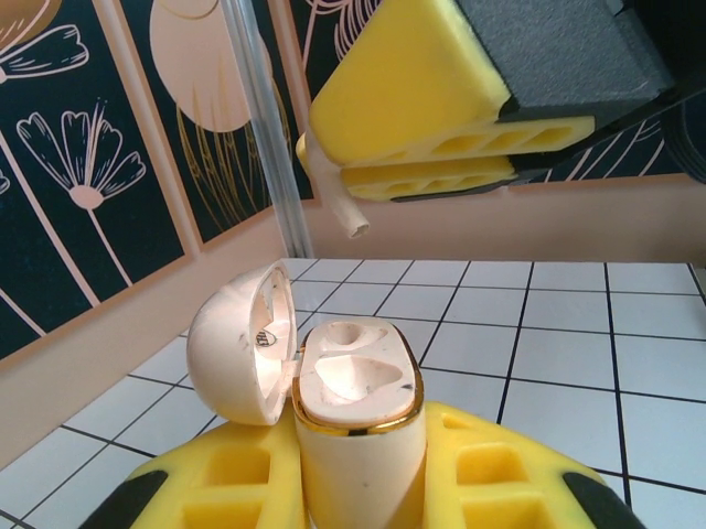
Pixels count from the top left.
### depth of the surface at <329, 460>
6.5 centimetres.

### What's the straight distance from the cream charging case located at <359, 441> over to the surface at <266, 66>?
86.6 centimetres.

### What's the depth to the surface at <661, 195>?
63.6 centimetres.

